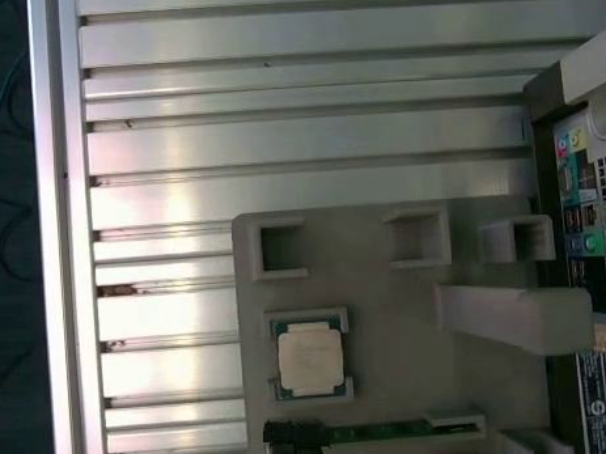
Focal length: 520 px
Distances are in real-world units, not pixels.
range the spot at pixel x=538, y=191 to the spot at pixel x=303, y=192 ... 0.166 metres
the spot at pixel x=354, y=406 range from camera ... 0.363 metres
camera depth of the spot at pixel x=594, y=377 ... 0.369 metres
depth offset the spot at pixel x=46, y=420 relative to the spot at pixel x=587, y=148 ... 0.778 metres
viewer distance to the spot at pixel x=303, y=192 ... 0.377 metres
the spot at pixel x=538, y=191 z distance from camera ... 0.378 metres
